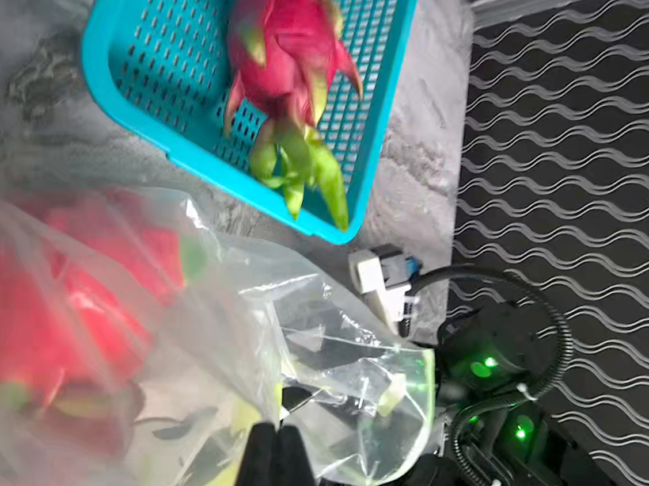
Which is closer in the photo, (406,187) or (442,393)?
(442,393)

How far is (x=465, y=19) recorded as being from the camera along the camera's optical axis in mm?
774

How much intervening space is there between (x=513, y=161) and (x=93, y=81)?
776 mm

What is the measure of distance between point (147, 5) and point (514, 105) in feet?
2.355

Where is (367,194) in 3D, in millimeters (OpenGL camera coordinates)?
(39, 45, -375)

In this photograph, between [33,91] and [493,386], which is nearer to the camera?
[33,91]

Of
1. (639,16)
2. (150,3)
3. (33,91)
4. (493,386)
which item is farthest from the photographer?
(639,16)

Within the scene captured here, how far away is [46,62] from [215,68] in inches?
5.70

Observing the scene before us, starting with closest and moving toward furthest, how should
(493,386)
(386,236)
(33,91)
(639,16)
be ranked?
1. (33,91)
2. (493,386)
3. (386,236)
4. (639,16)

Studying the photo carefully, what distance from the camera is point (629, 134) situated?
0.681 metres

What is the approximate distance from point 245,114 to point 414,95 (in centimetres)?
36.1

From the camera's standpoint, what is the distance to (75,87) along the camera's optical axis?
10.40 inches

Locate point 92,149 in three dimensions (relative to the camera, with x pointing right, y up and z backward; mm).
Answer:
(-179, 68, -277)

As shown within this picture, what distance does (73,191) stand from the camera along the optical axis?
26.4 centimetres

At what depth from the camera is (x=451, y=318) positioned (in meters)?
0.837

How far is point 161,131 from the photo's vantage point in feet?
0.702

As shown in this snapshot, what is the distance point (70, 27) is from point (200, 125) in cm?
12.0

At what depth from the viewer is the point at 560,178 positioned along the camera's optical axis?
739 millimetres

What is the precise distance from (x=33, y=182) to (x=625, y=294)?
80.7cm

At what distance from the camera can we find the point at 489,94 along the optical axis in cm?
82.6

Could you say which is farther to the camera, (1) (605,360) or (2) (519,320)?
(1) (605,360)

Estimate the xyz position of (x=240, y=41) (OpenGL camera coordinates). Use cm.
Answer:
(-6.7, 15.0, -29.6)

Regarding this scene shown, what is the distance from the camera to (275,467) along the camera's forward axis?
0.082 meters
